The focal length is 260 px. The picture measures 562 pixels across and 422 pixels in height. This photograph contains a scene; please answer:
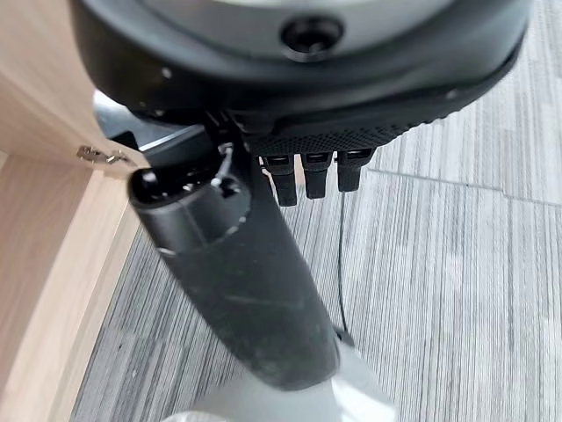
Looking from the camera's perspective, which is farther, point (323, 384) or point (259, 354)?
point (323, 384)

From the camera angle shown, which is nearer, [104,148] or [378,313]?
[104,148]

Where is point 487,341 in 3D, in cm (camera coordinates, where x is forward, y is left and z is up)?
(53.4, -41.8, -24.7)

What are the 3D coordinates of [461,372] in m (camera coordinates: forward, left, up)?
(0.522, -0.356, -0.302)

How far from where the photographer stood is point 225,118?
0.07 meters

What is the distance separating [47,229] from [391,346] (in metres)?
0.76

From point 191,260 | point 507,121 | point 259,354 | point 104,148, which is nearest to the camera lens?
point 191,260

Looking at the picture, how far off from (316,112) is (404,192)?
653mm

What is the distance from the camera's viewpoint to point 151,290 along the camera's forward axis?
23.99 inches

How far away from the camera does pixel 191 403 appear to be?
21.39 inches

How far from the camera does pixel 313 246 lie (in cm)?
62.1

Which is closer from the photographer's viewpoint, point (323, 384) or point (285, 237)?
point (285, 237)

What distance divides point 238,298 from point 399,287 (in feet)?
1.88

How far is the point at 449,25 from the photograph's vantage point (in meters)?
0.05

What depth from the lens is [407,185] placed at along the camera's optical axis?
65.0cm

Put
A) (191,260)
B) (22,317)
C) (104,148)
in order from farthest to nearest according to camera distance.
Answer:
1. (22,317)
2. (104,148)
3. (191,260)

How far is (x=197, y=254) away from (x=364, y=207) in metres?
0.61

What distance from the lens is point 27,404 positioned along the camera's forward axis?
18.64 inches

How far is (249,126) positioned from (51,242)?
2.219 feet

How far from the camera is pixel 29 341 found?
0.50 m

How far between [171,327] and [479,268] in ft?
2.24

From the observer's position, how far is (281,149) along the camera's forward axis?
79 mm

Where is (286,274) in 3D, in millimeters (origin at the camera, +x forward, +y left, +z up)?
(100, -2, -21)
